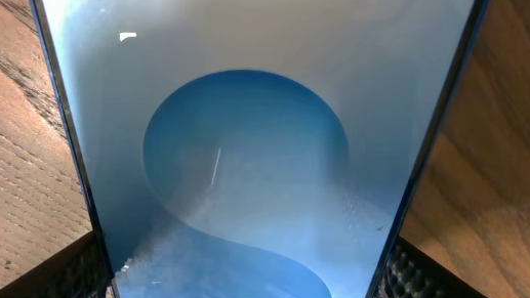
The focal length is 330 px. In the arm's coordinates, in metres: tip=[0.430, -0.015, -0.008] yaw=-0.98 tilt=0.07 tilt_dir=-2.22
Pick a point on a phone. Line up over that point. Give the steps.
Phone: pixel (256, 65)
Going straight down, the gripper lands at: (243, 251)
Error right in the picture ~ 0.003 m
Error up in the picture ~ 0.056 m
Picture right, in the arm's axes = (cos(yaw), sin(yaw)) = (cos(-0.98), sin(-0.98)) = (0.557, -0.830)
Picture up, in the arm's axes = (-sin(yaw), cos(yaw)) = (0.830, 0.557)
Move = error right * picture right + error up * picture up = 0.003 * (0.557, -0.830) + 0.056 * (0.830, 0.557) = (0.048, 0.029) m
Target = tip + move = (0.430, -0.015) + (0.048, 0.029) = (0.478, 0.014) m
Distance to move = sqrt(0.048**2 + 0.029**2) = 0.056 m
Lined up already (within 0.02 m)? 0.056 >= 0.02, so no
